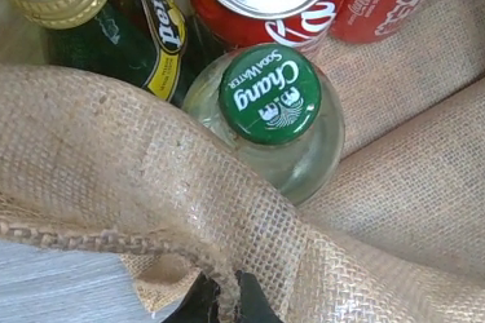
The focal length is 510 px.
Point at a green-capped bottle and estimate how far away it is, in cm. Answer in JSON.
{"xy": [270, 105], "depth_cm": 12.7}
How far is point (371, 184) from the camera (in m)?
0.272
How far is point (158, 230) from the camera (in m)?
0.130
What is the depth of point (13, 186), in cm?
11.6
